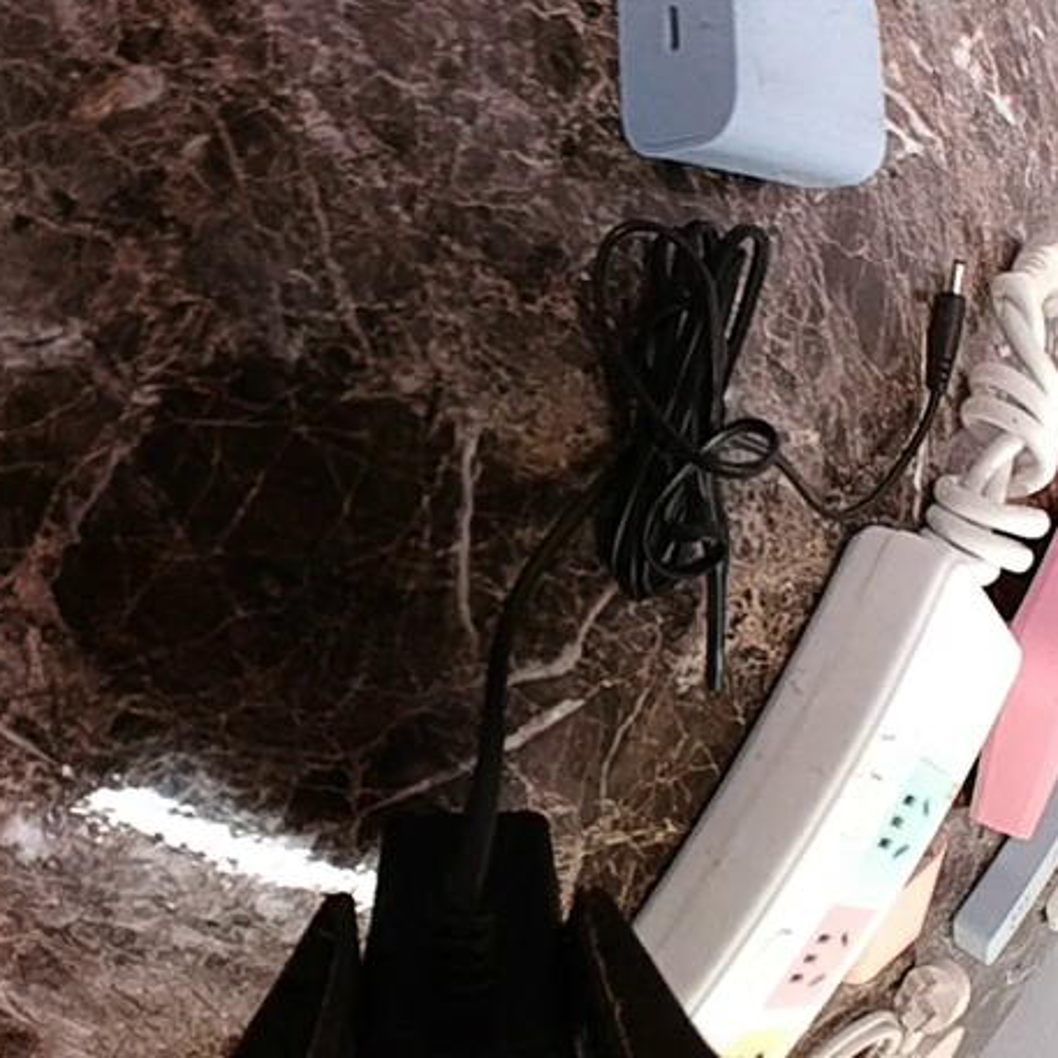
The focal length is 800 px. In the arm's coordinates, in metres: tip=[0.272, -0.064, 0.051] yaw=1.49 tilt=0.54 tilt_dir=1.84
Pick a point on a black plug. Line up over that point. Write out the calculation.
Black plug: at (466, 869)
Spot straight below the gripper: (469, 925)
Error right in the picture ≈ 0.003 m
Error up in the picture ≈ 0.004 m
Picture right, in the arm's axes = (cos(yaw), sin(yaw)) = (cos(1.49), sin(1.49)) = (0.081, 0.997)
Picture up, in the arm's axes = (-sin(yaw), cos(yaw)) = (-0.997, 0.081)
Move = error right × picture right + error up × picture up = 0.003 × (0.081, 0.997) + 0.004 × (-0.997, 0.081) = (-0.004, 0.003) m
Goal = tip + move = (0.272, -0.064) + (-0.004, 0.003) = (0.268, -0.061) m
Distance to move = √((-0.004)² + 0.003²) = 0.005 m
Lined up before the move (within 0.02 m)? 0.005 < 0.02, so yes
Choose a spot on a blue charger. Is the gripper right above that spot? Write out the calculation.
Blue charger: at (755, 52)
Spot straight below the gripper: (469, 925)
Error right in the picture ≈ 0.057 m
Error up in the picture ≈ 0.115 m
Picture right, in the arm's axes = (cos(yaw), sin(yaw)) = (cos(1.49), sin(1.49)) = (0.081, 0.997)
Picture up, in the arm's axes = (-sin(yaw), cos(yaw)) = (-0.997, 0.081)
Move = error right × picture right + error up × picture up = 0.057 × (0.081, 0.997) + 0.115 × (-0.997, 0.081) = (-0.110, 0.066) m
Goal = tip + move = (0.272, -0.064) + (-0.110, 0.066) = (0.162, 0.002) m
Distance to move = √((-0.110)² + 0.066²) = 0.128 m
Lined up (within 0.02 m)? 0.128 ≥ 0.02, so no
